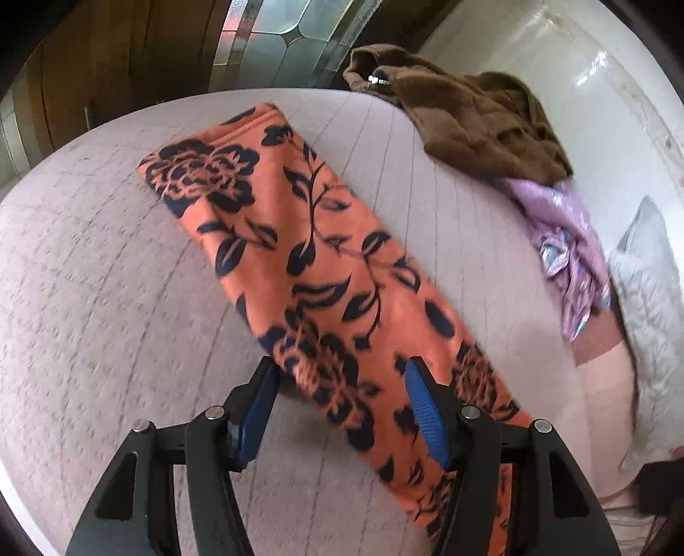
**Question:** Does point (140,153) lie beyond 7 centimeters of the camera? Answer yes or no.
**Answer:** yes

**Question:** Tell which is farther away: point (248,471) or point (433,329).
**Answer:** The farther one is point (433,329).

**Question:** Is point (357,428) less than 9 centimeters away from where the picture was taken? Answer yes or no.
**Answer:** no

